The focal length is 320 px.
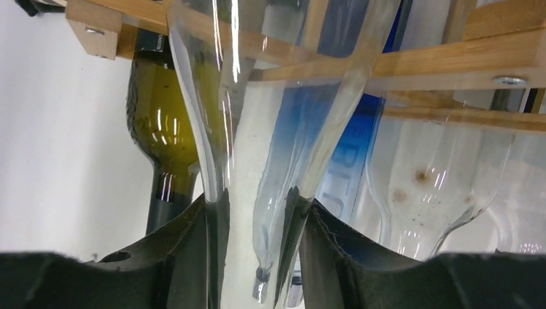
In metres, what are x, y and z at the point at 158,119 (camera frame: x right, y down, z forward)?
(-0.069, -0.021, 0.187)

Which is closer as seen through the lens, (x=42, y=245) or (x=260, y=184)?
(x=260, y=184)

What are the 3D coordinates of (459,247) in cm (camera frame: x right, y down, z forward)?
(17.0, 8.5, 29.2)

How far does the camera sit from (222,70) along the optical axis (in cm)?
10.6

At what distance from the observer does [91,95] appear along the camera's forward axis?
42.7 cm

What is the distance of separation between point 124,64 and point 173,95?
278 mm

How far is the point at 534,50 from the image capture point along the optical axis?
77 mm

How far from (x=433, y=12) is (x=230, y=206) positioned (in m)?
0.186

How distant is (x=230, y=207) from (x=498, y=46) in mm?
92

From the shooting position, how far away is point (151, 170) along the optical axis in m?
0.396

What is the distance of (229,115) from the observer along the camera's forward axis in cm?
10.8

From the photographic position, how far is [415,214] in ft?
0.575

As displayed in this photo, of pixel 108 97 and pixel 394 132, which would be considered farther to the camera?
pixel 108 97

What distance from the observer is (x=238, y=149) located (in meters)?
0.109

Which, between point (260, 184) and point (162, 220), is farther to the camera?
point (162, 220)

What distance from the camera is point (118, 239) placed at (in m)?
0.415

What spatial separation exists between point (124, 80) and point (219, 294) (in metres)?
0.370
